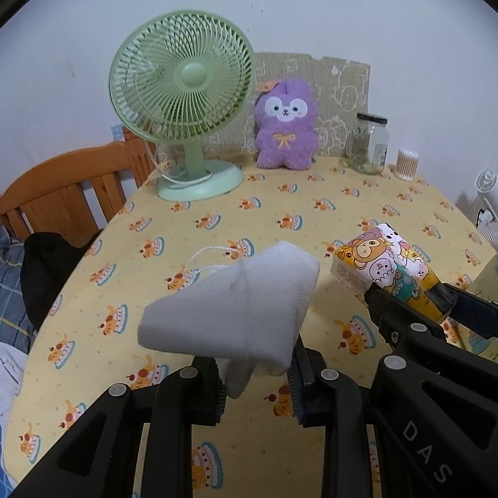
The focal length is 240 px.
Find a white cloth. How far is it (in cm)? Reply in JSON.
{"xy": [244, 315], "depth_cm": 7.2}
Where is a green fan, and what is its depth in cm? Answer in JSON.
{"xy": [182, 75], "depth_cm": 21.3}
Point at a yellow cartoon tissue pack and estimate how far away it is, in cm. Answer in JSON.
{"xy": [380, 258], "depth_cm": 12.1}
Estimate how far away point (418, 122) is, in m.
0.451
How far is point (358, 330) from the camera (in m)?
0.192
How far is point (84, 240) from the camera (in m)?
0.697
